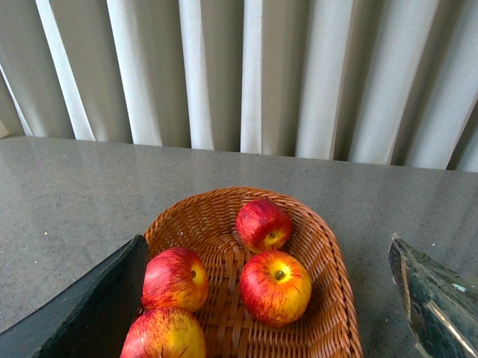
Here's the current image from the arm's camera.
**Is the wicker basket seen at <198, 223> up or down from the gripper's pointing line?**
down

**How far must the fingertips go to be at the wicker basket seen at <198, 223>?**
34 centimeters

